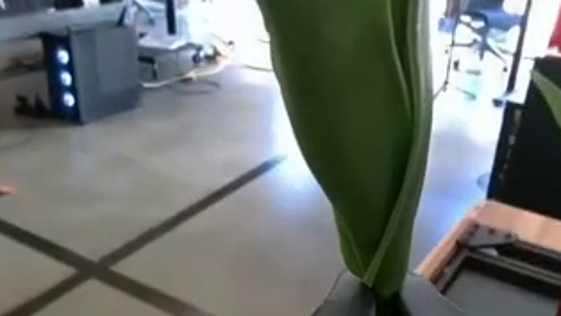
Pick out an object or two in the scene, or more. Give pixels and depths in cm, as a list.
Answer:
- leaves [360,72]: 9.2 cm

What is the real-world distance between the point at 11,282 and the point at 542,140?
6.001 ft

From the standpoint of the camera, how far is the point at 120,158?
119.79 inches

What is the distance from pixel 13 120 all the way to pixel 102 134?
0.572 meters

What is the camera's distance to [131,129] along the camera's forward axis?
11.137ft

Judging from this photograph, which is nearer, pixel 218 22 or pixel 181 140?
pixel 181 140

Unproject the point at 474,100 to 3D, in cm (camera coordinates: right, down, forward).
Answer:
(141.2, -41.4, 413.7)

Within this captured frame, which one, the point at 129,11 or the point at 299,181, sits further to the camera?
the point at 129,11

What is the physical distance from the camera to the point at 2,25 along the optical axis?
3.197 metres

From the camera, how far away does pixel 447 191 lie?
279.0 centimetres

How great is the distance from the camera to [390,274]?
9.7 centimetres

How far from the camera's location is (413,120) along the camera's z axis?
0.310 feet

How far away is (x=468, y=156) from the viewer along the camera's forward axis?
3.199 metres

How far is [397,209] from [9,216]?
8.594 ft

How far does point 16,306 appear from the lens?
6.272 feet

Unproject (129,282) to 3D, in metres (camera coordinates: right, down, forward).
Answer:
(-0.520, 0.437, 2.031)

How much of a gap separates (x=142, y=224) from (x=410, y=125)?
2416 millimetres

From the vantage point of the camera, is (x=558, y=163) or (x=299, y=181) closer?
(x=558, y=163)
